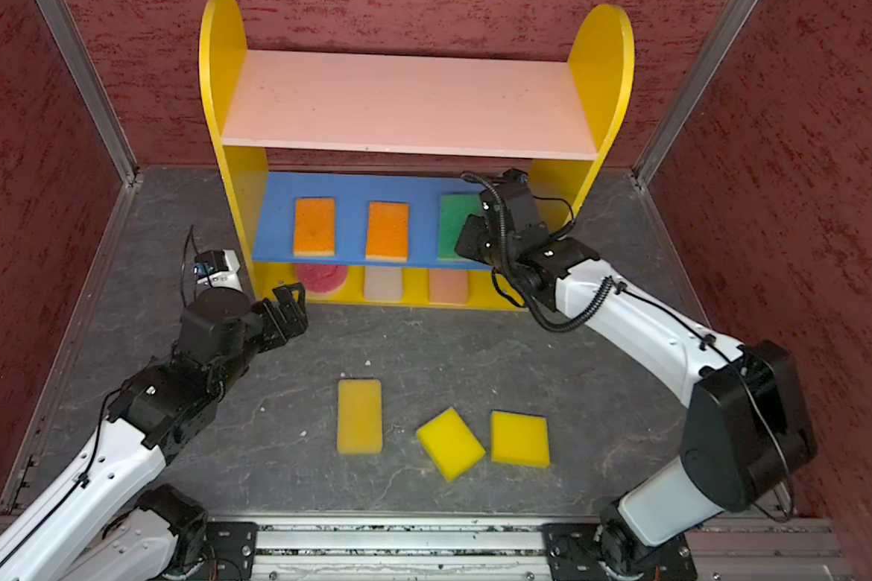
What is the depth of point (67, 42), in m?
0.996
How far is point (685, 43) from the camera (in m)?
1.038
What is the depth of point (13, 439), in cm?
87.0
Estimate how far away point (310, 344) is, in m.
0.962
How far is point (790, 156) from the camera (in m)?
0.857
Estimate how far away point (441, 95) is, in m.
0.767
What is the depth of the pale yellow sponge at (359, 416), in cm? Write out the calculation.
Edges: (359, 378), (359, 454)
Real size ≈ 11.7 cm
Size in pixels = 454 − 378 = 76 px
Focal length ≈ 540 px
Depth = focal length × real size ÷ size in pixels = 540 × 11.7 ÷ 76 = 83.1 cm
